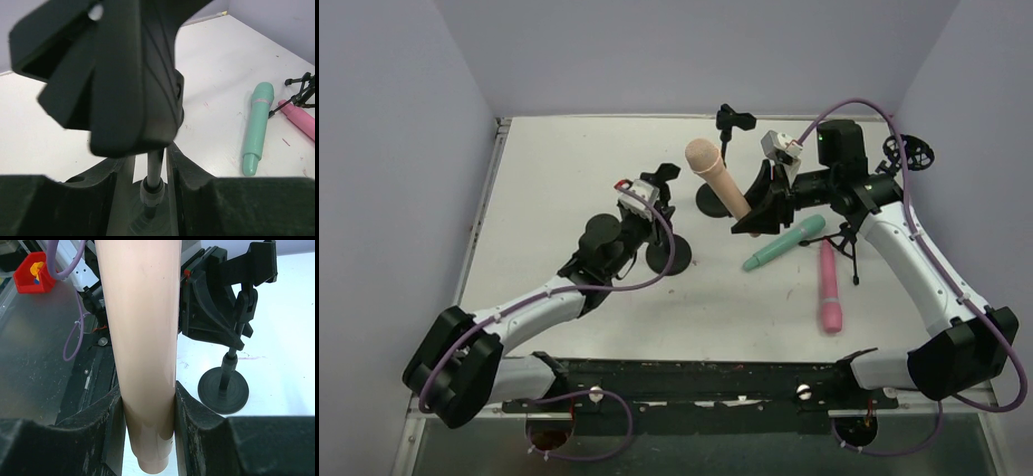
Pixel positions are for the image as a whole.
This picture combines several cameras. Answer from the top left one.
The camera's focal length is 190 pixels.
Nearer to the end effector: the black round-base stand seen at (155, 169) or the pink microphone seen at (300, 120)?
The black round-base stand

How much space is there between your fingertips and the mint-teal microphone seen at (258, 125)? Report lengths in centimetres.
About 30.6 cm

